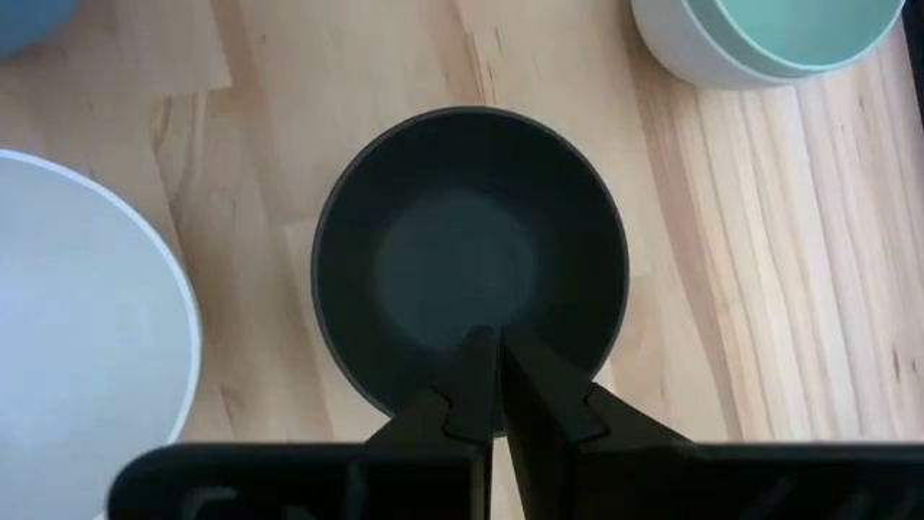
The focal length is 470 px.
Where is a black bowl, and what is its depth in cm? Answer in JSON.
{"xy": [469, 239], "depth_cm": 26.7}
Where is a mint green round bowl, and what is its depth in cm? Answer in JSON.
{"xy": [794, 38], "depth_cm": 28.6}
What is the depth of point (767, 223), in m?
0.35
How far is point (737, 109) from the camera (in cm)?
34.6
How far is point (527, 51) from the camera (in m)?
0.30
